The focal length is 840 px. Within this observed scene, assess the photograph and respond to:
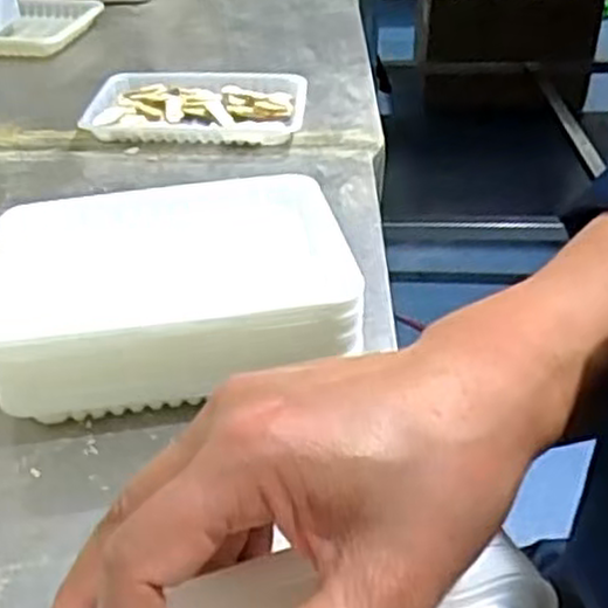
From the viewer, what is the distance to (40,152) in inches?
34.64

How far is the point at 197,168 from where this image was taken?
850 millimetres

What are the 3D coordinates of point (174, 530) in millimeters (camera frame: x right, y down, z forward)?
(-33, 58, 216)

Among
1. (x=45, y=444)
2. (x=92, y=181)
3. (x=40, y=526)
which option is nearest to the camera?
(x=40, y=526)

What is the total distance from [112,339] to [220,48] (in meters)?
0.782

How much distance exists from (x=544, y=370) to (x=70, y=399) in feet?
1.106

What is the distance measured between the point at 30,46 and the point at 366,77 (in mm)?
478

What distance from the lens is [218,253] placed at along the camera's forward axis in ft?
1.793

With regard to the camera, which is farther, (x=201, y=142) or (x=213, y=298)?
(x=201, y=142)

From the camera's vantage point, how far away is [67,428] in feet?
1.768

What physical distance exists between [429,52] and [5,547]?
254.2 cm

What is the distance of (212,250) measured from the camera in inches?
21.67

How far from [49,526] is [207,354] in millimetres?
136

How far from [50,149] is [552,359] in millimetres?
739

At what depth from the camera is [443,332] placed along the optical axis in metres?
0.275

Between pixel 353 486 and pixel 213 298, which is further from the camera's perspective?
pixel 213 298

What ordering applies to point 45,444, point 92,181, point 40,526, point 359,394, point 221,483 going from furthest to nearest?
point 92,181 → point 45,444 → point 40,526 → point 359,394 → point 221,483

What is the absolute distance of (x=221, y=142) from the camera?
2.853 ft

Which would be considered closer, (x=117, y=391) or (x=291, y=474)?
(x=291, y=474)

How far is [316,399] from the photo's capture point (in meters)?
0.237

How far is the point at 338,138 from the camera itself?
0.893 metres

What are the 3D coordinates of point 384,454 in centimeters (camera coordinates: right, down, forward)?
(2.1, 3.9, 22.7)

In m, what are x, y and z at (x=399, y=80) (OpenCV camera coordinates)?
(0.311, -0.742, 2.796)
